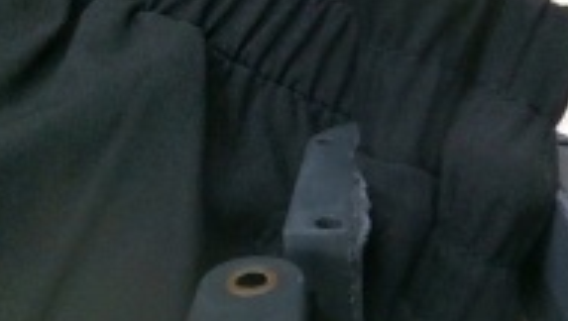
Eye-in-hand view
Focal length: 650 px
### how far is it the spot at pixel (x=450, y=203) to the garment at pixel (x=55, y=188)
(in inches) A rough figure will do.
3in

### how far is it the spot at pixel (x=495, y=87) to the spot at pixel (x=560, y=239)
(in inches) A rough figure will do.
1in

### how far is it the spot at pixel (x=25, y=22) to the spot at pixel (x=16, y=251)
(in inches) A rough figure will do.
2in

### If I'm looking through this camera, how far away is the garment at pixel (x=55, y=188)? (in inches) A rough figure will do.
5in

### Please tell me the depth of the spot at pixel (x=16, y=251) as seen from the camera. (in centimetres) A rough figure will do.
12cm

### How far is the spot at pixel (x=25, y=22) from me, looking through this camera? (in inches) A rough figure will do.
5in

